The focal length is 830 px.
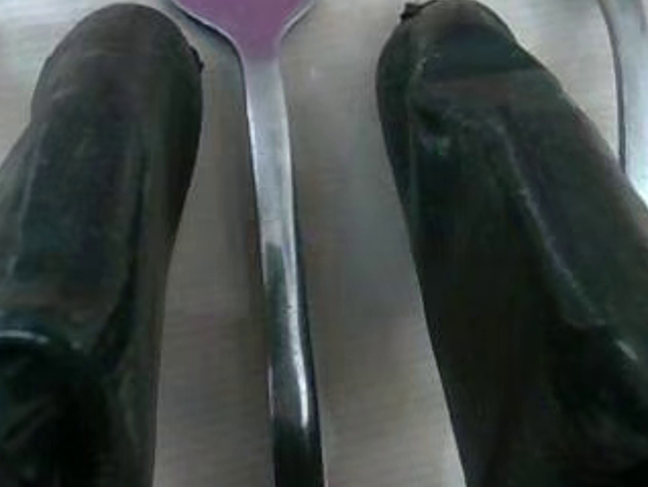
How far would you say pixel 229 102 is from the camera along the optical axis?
10.4 centimetres

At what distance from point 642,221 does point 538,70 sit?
0.022 meters

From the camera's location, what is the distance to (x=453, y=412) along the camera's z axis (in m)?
0.074

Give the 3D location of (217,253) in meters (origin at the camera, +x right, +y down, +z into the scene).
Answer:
(-0.013, 0.001, 0.098)

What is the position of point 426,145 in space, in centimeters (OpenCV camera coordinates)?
(0.9, -0.9, 7.4)

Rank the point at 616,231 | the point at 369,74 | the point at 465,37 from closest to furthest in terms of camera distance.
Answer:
the point at 616,231 < the point at 465,37 < the point at 369,74

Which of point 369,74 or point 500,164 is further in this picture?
point 369,74

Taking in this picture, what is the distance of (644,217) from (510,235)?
0.033 ft

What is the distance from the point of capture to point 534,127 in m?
0.068

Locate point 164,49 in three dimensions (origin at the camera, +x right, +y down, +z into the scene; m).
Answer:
(-0.017, -0.020, 0.084)

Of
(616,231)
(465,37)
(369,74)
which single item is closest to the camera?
(616,231)

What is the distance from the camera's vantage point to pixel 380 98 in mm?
88

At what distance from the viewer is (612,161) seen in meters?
0.068

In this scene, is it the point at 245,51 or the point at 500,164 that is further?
the point at 245,51

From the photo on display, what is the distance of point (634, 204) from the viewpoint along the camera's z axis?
6.4cm

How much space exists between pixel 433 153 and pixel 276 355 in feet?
0.100

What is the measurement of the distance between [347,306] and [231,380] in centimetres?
1.6

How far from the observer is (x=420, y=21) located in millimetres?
90

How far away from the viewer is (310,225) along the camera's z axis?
0.100 m

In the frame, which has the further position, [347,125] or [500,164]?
[347,125]

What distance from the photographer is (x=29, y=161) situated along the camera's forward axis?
6.5 cm
